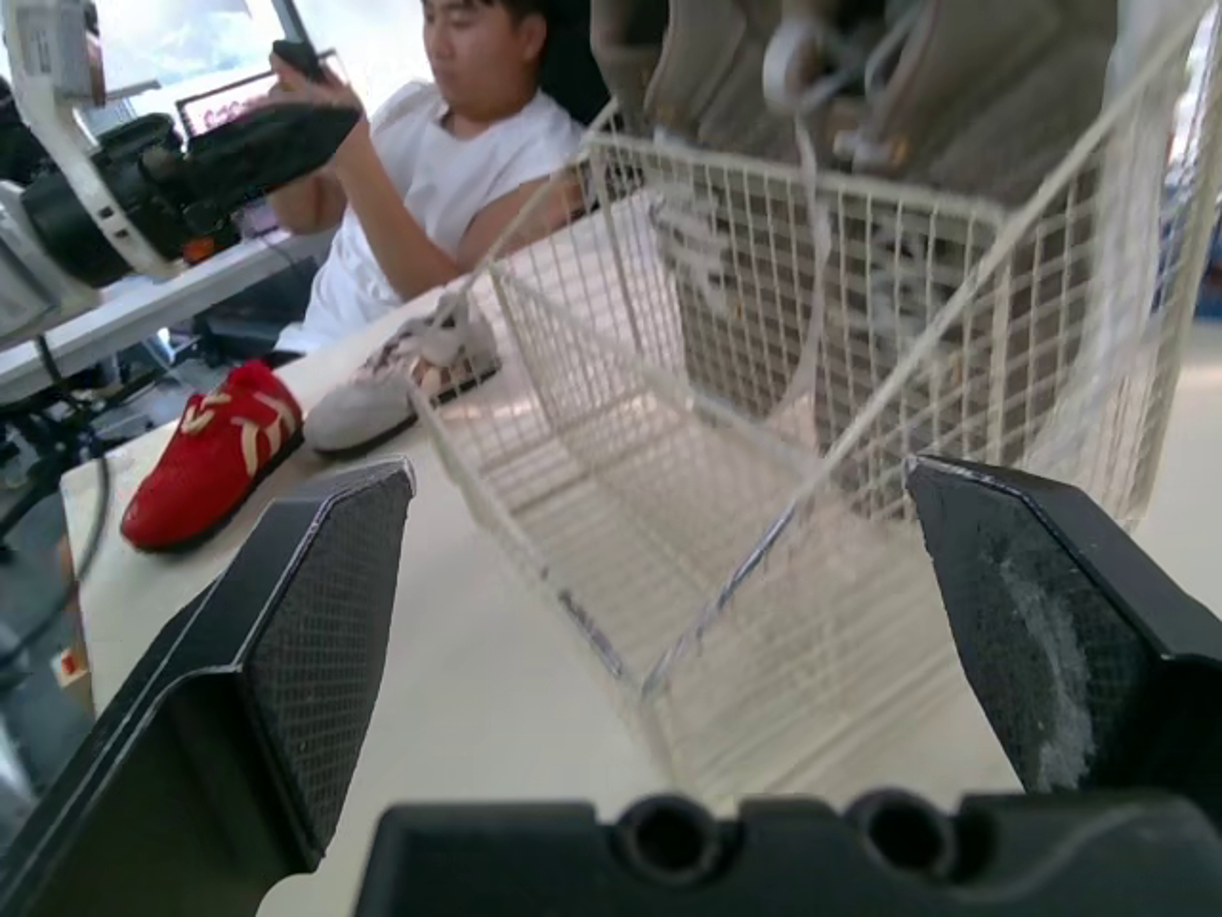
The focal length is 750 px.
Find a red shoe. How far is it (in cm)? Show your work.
Pixel: (235, 434)
Edges: (131, 543), (279, 384)
Span in pixels = √((279 - 131)² + (543 - 384)²) = 217 px
Real span ≈ 15.2 cm
Depth = focal length · real span / span in pixels = 750 · 15.2 / 217 = 52.5 cm
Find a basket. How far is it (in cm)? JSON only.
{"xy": [676, 453], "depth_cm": 44.8}
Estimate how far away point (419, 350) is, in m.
0.546
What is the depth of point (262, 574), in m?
0.068
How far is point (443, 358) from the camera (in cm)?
55.0
